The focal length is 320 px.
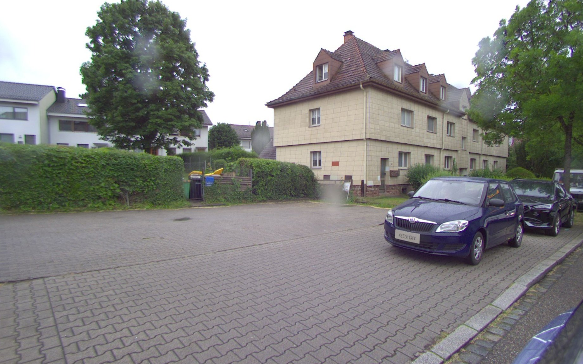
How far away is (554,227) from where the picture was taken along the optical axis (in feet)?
27.7

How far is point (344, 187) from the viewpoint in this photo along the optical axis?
1712 centimetres

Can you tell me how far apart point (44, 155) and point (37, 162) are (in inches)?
11.8

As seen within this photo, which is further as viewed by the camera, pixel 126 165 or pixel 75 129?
pixel 75 129

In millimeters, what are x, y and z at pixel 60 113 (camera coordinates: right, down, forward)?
(-26500, -7538, 36104)

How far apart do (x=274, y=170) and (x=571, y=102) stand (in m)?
12.1

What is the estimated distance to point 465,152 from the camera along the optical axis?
27140 mm

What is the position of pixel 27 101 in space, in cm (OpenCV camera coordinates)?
(-2693, -787, 3203)

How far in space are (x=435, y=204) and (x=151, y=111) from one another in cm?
2467

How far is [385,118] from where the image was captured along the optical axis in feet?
59.8

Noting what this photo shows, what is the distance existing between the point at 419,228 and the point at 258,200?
1087 centimetres

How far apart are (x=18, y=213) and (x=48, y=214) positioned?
80 centimetres

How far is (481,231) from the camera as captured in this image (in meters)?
5.21

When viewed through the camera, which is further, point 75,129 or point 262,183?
point 75,129

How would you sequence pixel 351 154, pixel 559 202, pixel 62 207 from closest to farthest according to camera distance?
1. pixel 559 202
2. pixel 62 207
3. pixel 351 154

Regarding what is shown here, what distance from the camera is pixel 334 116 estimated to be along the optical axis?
19.0 metres

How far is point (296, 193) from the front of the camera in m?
17.3

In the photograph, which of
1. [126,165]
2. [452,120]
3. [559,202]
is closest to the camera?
[559,202]

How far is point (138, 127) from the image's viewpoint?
29.1 m

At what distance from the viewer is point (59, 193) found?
33.7ft

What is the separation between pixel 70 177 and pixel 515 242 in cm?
1278

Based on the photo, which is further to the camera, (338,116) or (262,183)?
(338,116)

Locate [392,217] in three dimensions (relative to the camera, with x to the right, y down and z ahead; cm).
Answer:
(194, 66, 607)
